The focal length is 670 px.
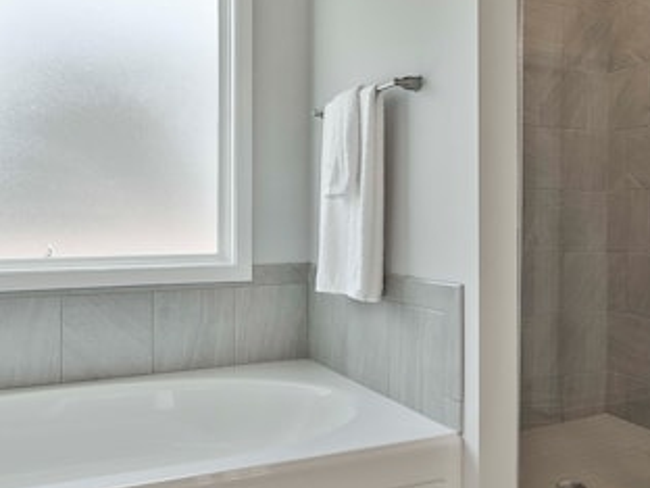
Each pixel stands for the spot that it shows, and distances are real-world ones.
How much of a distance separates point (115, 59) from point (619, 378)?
7.26 ft

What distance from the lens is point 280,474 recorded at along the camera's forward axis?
156 centimetres

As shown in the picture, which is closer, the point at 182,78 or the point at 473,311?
the point at 473,311

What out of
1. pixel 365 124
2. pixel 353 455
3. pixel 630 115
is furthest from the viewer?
pixel 630 115

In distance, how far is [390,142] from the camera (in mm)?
2119

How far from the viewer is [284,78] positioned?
2.66m

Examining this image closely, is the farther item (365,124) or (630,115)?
(630,115)

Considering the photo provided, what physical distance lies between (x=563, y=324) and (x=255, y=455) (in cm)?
126

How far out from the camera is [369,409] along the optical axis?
199cm

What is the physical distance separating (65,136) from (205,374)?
99 cm

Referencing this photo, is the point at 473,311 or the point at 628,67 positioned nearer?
the point at 473,311

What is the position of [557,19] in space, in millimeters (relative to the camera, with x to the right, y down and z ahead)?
(811, -782, 2276)

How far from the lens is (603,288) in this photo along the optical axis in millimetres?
2427

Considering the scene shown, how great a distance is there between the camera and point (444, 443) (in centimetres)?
175

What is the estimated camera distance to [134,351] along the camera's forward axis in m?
2.46

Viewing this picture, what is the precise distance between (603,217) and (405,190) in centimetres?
89

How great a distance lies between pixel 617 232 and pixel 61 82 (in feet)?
6.92

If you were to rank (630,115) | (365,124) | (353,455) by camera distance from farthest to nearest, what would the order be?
1. (630,115)
2. (365,124)
3. (353,455)

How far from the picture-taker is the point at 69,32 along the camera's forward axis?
2409mm

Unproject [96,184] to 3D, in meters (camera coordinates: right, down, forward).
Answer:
(-0.83, -0.22, 2.48)

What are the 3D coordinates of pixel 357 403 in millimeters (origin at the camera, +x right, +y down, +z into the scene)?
(101, 485, 2066)

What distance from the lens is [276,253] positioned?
2676 millimetres

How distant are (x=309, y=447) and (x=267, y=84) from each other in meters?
1.50
